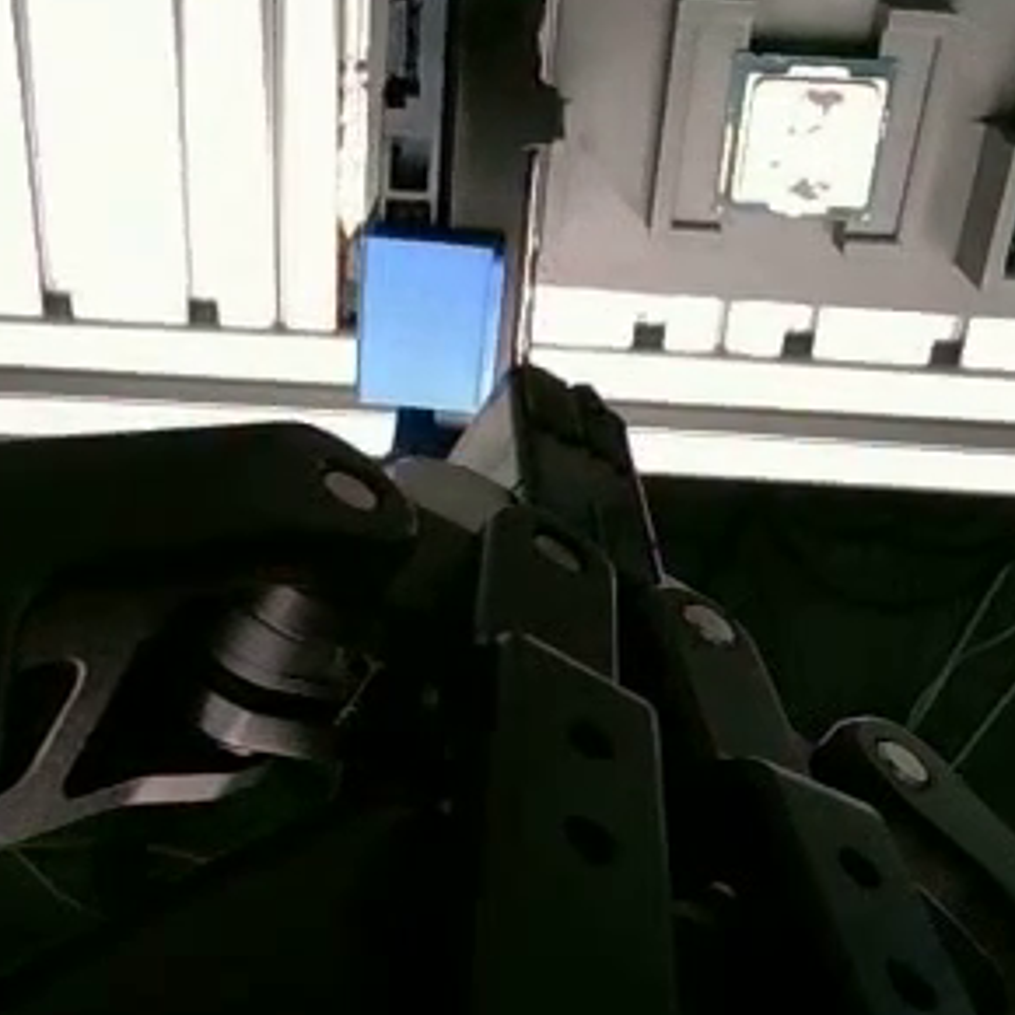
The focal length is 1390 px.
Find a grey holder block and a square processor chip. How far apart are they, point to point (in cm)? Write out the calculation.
Grey holder block: at (712, 29), depth ≈ 31.3 cm
Square processor chip: at (806, 117), depth ≈ 32.0 cm
Difference in the image plane ≈ 2.9 cm
Depth difference = 32.0 - 31.3 = 0.7 cm
Distance = sqrt(difference in the image plane^2 + depth difference^2) = sqrt(2.9^2 + 0.7^2) = 3.0 cm
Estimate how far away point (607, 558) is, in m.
0.132
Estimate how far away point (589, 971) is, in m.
0.077
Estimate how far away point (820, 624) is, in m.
1.396
